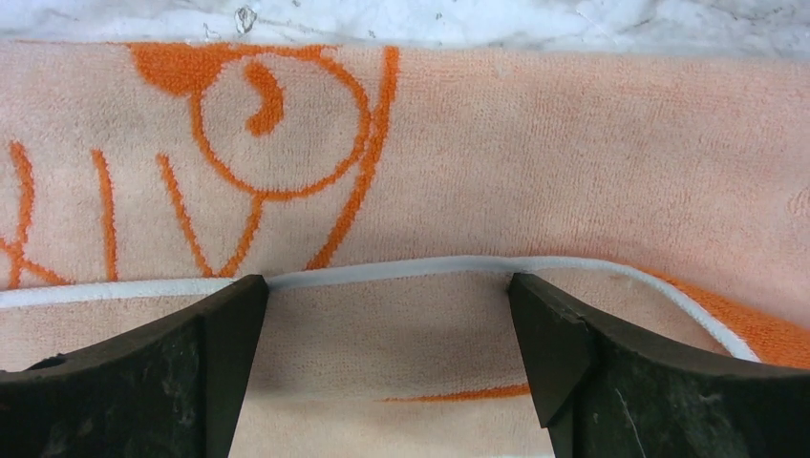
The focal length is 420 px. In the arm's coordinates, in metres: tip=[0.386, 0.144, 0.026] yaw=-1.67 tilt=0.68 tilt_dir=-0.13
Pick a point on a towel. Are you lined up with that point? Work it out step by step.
Towel: pixel (212, 161)
Spot straight below the gripper: (389, 282)
Gap right in the image ≈ -0.060 m
Gap up in the image ≈ 0.043 m
Image right, in the arm's axes = (cos(yaw), sin(yaw)) = (cos(-1.67), sin(-1.67)) = (-0.099, -0.995)
Image up, in the arm's axes = (-sin(yaw), cos(yaw)) = (0.995, -0.099)
Move = gap right * image right + gap up * image up = -0.060 * (-0.099, -0.995) + 0.043 * (0.995, -0.099) = (0.049, 0.055) m
Target = tip + move = (0.386, 0.144) + (0.049, 0.055) = (0.435, 0.199) m
Length of the move = sqrt(0.049^2 + 0.055^2) = 0.074 m
Lined up (within 0.02 m)? 0.074 >= 0.02, so no
